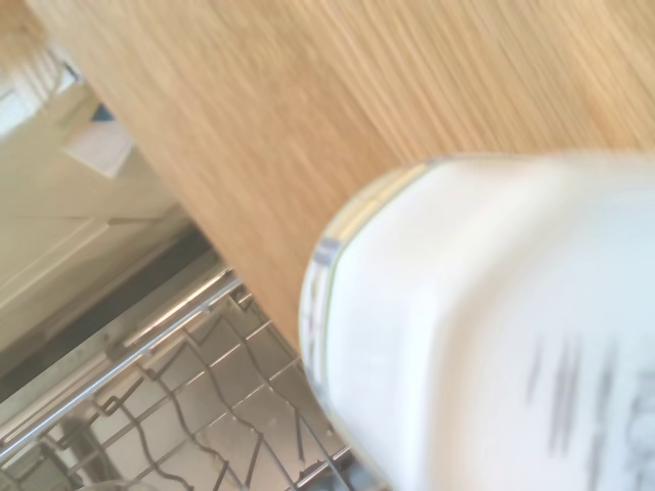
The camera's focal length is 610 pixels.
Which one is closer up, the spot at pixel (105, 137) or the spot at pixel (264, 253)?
The spot at pixel (264, 253), by the look of it.
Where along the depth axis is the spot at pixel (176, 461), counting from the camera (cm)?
About 44.6 cm from the camera.
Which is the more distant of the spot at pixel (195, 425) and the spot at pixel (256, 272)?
That would be the spot at pixel (195, 425).
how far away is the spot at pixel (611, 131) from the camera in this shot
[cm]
That's 16.0 cm.
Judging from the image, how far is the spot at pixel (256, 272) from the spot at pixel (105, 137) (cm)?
I'd say 7.5 cm.
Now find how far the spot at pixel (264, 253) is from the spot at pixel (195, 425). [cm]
About 33.0 cm.
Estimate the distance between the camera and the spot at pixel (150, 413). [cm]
Roughly 44.2 cm from the viewpoint.
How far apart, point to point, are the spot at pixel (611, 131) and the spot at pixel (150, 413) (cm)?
roughly 37.9 cm
